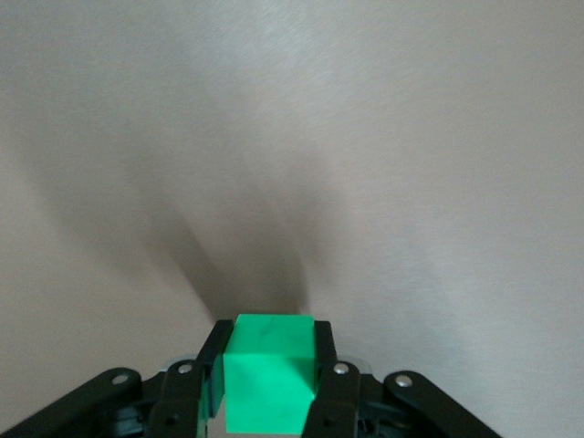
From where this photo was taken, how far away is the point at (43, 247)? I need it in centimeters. about 16.4 centimeters
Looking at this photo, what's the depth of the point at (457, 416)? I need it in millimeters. about 93 millimeters
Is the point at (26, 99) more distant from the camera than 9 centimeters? yes
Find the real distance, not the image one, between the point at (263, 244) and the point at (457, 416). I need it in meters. about 0.095 meters
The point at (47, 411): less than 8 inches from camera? yes
